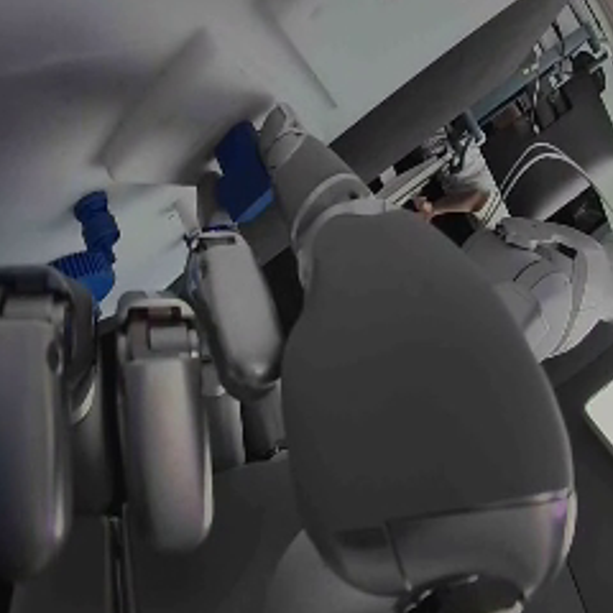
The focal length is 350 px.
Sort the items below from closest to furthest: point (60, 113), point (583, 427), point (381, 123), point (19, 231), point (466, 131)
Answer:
point (60, 113)
point (19, 231)
point (381, 123)
point (466, 131)
point (583, 427)

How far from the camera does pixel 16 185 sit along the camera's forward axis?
0.250 feet

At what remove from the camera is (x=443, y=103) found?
361 mm

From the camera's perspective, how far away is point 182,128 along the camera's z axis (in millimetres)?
100

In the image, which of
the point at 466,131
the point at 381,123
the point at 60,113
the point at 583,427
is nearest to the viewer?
the point at 60,113

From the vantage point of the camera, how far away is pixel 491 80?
0.387 m

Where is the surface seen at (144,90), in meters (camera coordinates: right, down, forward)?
(-0.046, -0.049, 0.083)

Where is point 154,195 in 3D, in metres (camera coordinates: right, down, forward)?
(-0.070, -0.040, 0.144)

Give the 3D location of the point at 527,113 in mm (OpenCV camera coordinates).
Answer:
(908, -603, 1137)

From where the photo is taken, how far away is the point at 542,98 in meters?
1.087

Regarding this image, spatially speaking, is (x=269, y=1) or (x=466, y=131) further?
(x=466, y=131)

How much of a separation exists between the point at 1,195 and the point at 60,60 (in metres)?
0.044

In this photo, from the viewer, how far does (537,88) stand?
101.7cm

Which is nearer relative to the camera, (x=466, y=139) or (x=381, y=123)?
(x=381, y=123)

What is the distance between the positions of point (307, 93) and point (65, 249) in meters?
0.123

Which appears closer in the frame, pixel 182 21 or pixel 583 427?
pixel 182 21

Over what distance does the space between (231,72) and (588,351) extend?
325.3 cm

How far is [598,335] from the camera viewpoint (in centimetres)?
229.4

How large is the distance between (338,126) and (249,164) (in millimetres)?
110

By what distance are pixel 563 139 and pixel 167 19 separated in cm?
151.1

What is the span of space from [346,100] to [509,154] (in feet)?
4.374

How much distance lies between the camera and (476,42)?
234mm

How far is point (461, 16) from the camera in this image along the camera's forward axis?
0.473 feet
